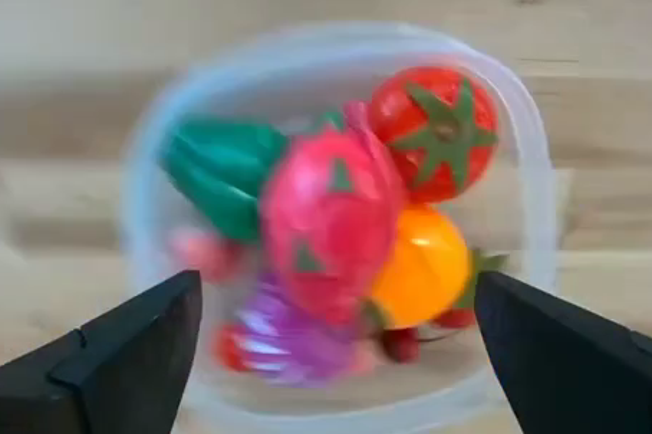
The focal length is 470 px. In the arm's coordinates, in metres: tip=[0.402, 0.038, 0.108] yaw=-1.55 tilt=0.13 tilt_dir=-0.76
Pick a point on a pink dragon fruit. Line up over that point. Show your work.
Pink dragon fruit: at (329, 224)
Going straight down, the gripper lands at: (325, 238)
Gap right in the picture ≈ 0.001 m
Gap up in the picture ≈ 0.004 m
Picture right, in the arm's axes = (cos(yaw), sin(yaw)) = (cos(-1.55), sin(-1.55)) = (0.021, -1.000)
Picture up, in the arm's axes = (-sin(yaw), cos(yaw)) = (1.000, 0.021)
Move = gap right × picture right + gap up × picture up = 0.001 × (0.021, -1.000) + 0.004 × (1.000, 0.021) = (0.004, -0.001) m
Goal = tip + move = (0.402, 0.038) + (0.004, -0.001) = (0.406, 0.037) m
Distance to move = √(0.004² + (-0.001)²) = 0.004 m
Already lined up (within 0.02 m)? 0.004 < 0.02, so yes
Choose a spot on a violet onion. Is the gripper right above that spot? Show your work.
Violet onion: at (280, 339)
Going straight down, the gripper lands at: (325, 238)
Gap right in the picture ≈ -0.015 m
Gap up in the picture ≈ -0.054 m
Picture right, in the arm's axes = (cos(yaw), sin(yaw)) = (cos(-1.55), sin(-1.55)) = (0.021, -1.000)
Picture up, in the arm's axes = (-sin(yaw), cos(yaw)) = (1.000, 0.021)
Move = gap right × picture right + gap up × picture up = -0.015 × (0.021, -1.000) + (-0.054) × (1.000, 0.021) = (-0.054, 0.014) m
Goal = tip + move = (0.402, 0.038) + (-0.054, 0.014) = (0.348, 0.052) m
Distance to move = √((-0.054)² + 0.014²) = 0.056 m
Lined up (within 0.02 m)? 0.056 ≥ 0.02, so no
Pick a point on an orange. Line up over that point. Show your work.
Orange: at (420, 268)
Going straight down, the gripper lands at: (325, 238)
Gap right in the picture ≈ 0.041 m
Gap up in the picture ≈ -0.021 m
Picture right, in the arm's axes = (cos(yaw), sin(yaw)) = (cos(-1.55), sin(-1.55)) = (0.021, -1.000)
Picture up, in the arm's axes = (-sin(yaw), cos(yaw)) = (1.000, 0.021)
Move = gap right × picture right + gap up × picture up = 0.041 × (0.021, -1.000) + (-0.021) × (1.000, 0.021) = (-0.020, -0.041) m
Goal = tip + move = (0.402, 0.038) + (-0.020, -0.041) = (0.382, -0.003) m
Distance to move = √((-0.020)² + (-0.041)²) = 0.046 m
Already lined up (within 0.02 m)? 0.046 ≥ 0.02, so no
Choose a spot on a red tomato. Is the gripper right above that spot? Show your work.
Red tomato: at (432, 132)
Going straight down, the gripper lands at: (325, 238)
Gap right in the picture ≈ 0.043 m
Gap up in the picture ≈ 0.032 m
Picture right, in the arm's axes = (cos(yaw), sin(yaw)) = (cos(-1.55), sin(-1.55)) = (0.021, -1.000)
Picture up, in the arm's axes = (-sin(yaw), cos(yaw)) = (1.000, 0.021)
Move = gap right × picture right + gap up × picture up = 0.043 × (0.021, -1.000) + 0.032 × (1.000, 0.021) = (0.033, -0.042) m
Goal = tip + move = (0.402, 0.038) + (0.033, -0.042) = (0.435, -0.004) m
Distance to move = √(0.033² + (-0.042)²) = 0.053 m
Lined up (within 0.02 m)? 0.053 ≥ 0.02, so no
